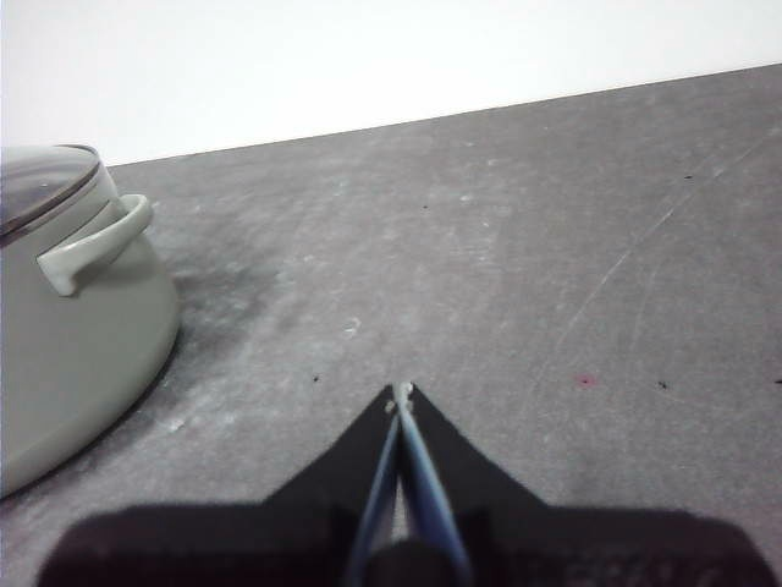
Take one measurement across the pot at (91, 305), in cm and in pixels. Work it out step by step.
Actual size: about 18.9 cm
Opposite edges: (89, 148), (89, 440)
Apparent size = 440 - 148 = 292 px
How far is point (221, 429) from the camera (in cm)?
32.2
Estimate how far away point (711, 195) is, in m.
0.423
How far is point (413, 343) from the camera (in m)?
0.350
